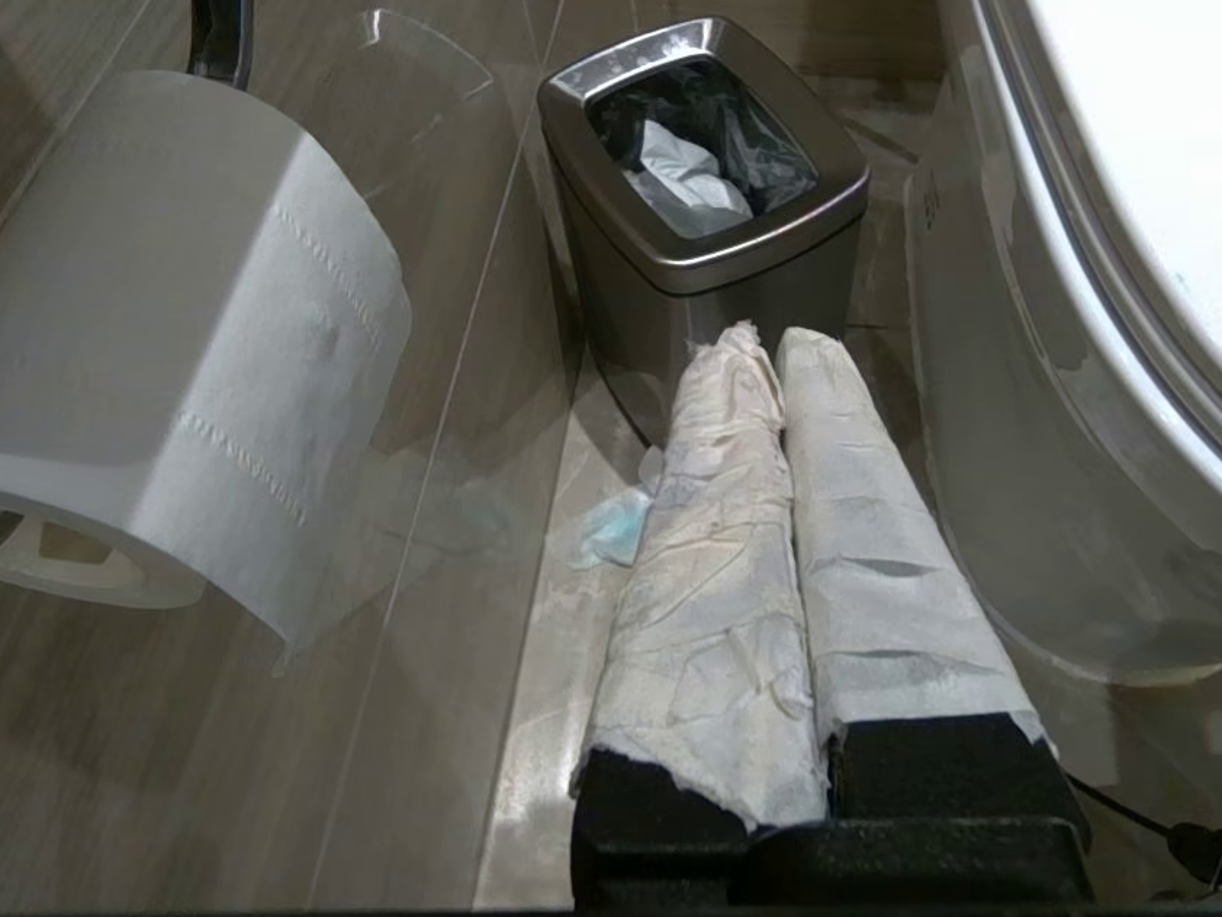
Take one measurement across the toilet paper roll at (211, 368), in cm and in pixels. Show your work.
True size ≈ 10.2 cm
Endpoints: (57, 592), (344, 176)
Size in the image = √((344 - 57)² + (592 - 176)²) = 505 px
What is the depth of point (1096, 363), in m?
0.390
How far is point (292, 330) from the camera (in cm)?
19.3
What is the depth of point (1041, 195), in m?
0.428
